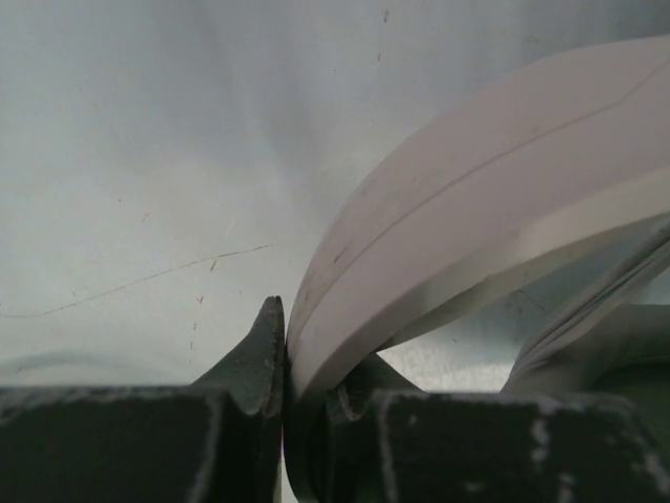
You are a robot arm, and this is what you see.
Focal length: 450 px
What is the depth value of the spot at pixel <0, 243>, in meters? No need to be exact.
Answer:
0.21m
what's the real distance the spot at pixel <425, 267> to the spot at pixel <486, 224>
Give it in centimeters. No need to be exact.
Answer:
1cm
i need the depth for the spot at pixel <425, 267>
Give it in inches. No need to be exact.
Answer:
3in
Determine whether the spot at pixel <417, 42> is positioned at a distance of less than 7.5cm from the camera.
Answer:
no
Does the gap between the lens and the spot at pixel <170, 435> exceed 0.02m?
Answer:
yes
